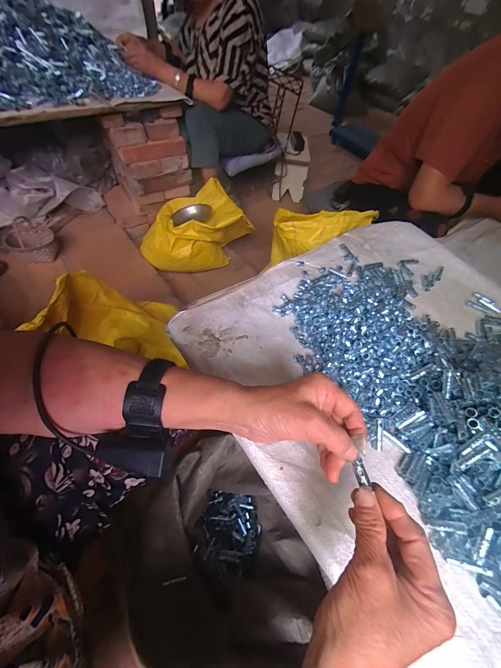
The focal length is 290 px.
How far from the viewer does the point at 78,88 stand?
934mm

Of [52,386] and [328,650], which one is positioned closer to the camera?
[328,650]

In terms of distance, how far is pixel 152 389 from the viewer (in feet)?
0.885

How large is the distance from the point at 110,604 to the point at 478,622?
0.639 m

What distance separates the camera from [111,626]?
557 mm

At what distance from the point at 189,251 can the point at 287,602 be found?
104.3 cm

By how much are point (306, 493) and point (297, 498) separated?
0.042ft

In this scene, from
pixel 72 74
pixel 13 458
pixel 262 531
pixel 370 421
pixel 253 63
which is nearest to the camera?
pixel 13 458

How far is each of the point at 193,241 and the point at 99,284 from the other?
58.8 centimetres

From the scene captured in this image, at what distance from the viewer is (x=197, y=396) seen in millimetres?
274

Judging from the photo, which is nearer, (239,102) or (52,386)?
(52,386)

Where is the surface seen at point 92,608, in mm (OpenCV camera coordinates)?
(-314, 546, 569)

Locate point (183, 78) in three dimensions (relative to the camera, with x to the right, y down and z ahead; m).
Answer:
(-0.242, -0.932, 1.046)

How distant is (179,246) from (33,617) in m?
1.035

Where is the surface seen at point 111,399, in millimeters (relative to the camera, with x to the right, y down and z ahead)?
(-131, 62, 270)

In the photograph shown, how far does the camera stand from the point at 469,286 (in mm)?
596

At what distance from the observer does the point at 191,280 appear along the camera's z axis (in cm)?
128.2

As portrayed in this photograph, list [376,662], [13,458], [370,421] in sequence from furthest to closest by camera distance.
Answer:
[370,421] → [13,458] → [376,662]

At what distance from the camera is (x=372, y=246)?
645mm

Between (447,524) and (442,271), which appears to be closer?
(447,524)

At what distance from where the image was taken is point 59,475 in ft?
1.009

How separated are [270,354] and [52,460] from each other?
29.5 cm

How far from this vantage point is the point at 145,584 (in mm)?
518
